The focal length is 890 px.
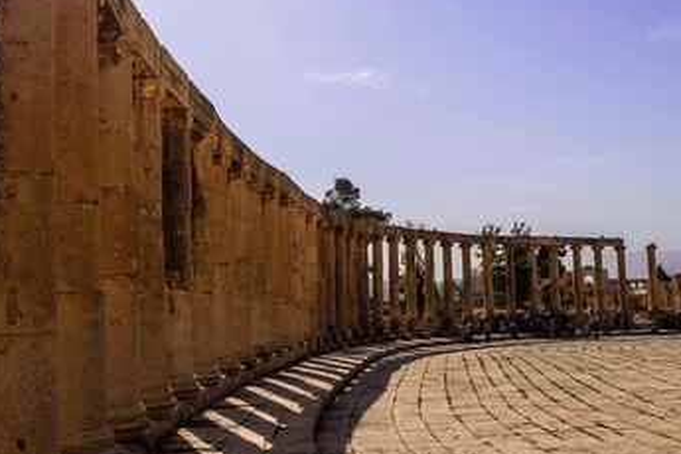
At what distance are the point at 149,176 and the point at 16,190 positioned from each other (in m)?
6.12

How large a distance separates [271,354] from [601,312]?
120ft

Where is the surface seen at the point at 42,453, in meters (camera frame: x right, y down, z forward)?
(-2.40, 1.82, 7.09)

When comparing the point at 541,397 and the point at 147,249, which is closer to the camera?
the point at 147,249

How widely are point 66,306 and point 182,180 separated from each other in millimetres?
7325

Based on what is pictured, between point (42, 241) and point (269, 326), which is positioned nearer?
point (42, 241)

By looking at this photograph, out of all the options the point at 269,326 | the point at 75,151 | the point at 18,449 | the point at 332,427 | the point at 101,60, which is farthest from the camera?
the point at 269,326

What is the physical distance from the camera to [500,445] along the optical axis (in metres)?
13.2

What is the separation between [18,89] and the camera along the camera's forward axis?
23.2 ft

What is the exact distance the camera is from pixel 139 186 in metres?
12.7

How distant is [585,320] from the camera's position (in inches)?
2169

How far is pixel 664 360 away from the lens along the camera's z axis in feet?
101

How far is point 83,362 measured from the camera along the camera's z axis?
9.16m

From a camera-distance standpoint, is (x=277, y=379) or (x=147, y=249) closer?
(x=147, y=249)

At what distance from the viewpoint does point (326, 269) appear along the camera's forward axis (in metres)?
38.9

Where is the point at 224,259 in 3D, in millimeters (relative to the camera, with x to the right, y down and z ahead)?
(-2729, 758, 20691)

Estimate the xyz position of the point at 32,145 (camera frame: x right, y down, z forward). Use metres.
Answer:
(-2.51, -0.67, 7.11)

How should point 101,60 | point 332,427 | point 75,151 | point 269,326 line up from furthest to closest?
point 269,326 → point 332,427 → point 101,60 → point 75,151

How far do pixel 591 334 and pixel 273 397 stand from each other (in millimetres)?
36673

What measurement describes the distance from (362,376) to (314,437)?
11552mm

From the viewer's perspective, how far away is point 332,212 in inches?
1525

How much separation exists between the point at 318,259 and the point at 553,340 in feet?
52.7

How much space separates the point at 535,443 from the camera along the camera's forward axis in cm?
1342
